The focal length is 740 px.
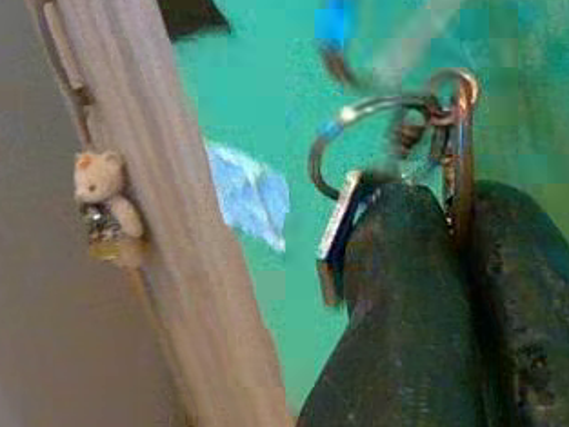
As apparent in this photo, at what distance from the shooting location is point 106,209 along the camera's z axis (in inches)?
23.05

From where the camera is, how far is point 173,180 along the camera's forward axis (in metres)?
0.48

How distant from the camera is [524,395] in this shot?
2.42 inches

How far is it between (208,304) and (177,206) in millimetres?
77

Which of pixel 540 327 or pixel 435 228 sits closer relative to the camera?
pixel 540 327

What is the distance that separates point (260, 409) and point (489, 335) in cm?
48.2

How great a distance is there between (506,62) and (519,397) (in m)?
0.06

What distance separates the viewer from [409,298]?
0.234 ft

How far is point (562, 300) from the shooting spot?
0.233 feet

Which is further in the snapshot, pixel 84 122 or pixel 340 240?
pixel 84 122

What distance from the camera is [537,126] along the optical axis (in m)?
0.11

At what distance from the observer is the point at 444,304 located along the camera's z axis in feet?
0.23

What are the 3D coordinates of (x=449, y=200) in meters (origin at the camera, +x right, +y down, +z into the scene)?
(0.024, -0.002, 0.105)

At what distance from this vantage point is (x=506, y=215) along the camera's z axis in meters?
0.09

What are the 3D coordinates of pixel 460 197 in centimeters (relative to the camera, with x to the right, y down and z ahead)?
(2.5, -0.2, 10.3)

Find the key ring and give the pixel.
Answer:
(380,124)
